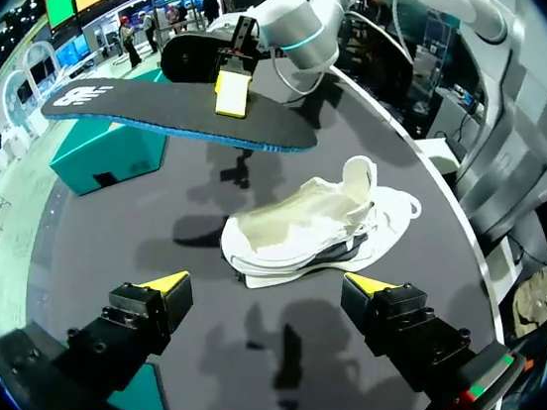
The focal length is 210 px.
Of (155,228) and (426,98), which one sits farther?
(426,98)

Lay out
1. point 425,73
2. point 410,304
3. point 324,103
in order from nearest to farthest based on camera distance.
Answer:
point 410,304 < point 324,103 < point 425,73

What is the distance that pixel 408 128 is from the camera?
1562 millimetres

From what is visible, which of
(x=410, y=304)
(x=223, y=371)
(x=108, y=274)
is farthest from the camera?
(x=108, y=274)

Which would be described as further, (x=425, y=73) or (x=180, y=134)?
(x=425, y=73)

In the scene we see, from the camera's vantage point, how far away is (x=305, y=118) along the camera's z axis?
1.640 feet

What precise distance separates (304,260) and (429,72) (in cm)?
238.4

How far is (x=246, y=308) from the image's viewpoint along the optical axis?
0.269m

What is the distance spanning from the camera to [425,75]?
1.431 meters

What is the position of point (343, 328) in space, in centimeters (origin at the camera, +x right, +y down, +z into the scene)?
(9.7, 17.3, 24.6)

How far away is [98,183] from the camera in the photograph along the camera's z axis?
386 millimetres

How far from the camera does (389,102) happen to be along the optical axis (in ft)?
6.068

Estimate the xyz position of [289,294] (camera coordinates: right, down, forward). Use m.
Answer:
(0.023, 0.127, 0.278)

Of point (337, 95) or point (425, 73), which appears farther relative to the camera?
point (425, 73)

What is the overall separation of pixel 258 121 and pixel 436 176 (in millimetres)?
467

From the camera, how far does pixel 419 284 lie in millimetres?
266

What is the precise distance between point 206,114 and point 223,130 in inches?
0.80

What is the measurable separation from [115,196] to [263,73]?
2.122ft

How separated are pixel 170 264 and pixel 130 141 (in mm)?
257

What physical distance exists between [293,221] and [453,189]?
2.466 ft

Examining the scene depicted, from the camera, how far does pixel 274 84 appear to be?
24.31 inches

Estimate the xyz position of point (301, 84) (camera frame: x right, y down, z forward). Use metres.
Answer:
(0.093, -0.402, 0.616)

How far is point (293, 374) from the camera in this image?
213 mm
